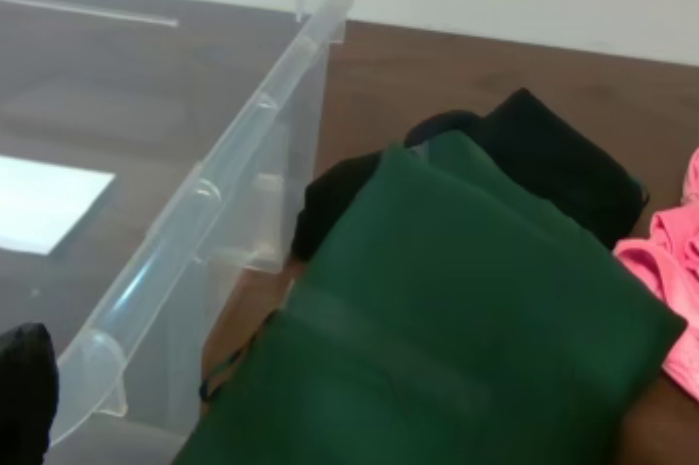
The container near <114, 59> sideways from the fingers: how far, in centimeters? left by 15.3
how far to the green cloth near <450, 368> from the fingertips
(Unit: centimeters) 14.6
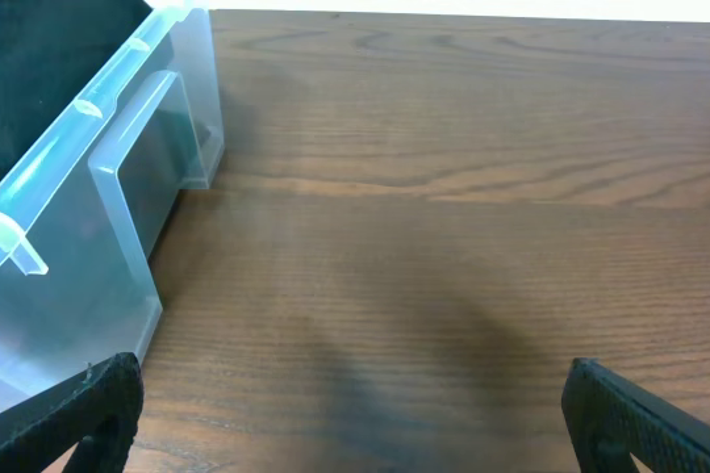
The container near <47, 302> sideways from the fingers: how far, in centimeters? left by 11.2
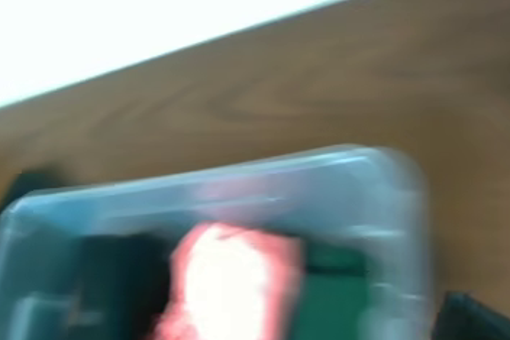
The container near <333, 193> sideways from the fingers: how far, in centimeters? right by 8.8
